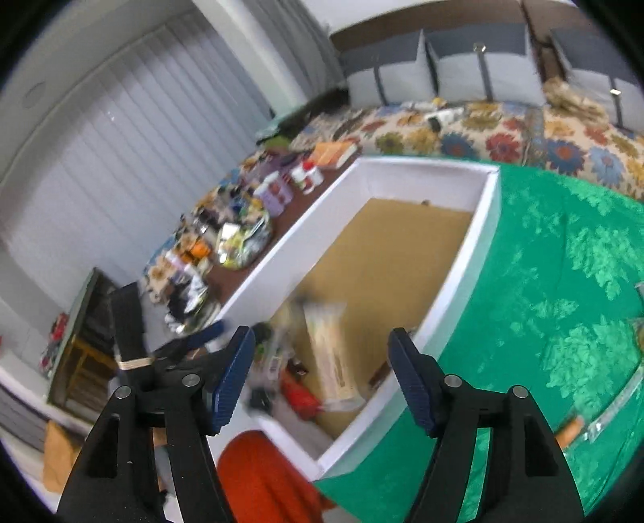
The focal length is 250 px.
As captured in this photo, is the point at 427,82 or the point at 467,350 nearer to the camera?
the point at 467,350

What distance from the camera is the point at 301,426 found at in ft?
0.912

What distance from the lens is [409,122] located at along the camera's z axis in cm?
89.6

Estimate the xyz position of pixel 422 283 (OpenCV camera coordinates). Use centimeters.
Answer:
(15.8, 2.5, 35.5)

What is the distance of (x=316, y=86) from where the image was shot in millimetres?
1456

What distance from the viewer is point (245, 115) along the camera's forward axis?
2539 millimetres

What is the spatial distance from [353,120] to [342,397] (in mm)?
1345

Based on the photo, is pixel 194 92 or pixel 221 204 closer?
pixel 221 204

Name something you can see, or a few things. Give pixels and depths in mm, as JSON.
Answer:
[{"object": "pale wafer bar", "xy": [330, 354], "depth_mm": 354}, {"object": "box", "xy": [427, 167], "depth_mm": 388}]

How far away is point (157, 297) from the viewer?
898 mm

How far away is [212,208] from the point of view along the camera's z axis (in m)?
1.014

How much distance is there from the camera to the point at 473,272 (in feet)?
0.947

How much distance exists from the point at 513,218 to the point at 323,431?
1.491ft

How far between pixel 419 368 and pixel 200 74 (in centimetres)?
324.1

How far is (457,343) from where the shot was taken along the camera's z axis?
0.275 m

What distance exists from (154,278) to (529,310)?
1332mm

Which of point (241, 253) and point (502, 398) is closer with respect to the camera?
point (502, 398)

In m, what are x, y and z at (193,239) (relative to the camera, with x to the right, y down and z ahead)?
(-0.617, -0.137, 1.111)
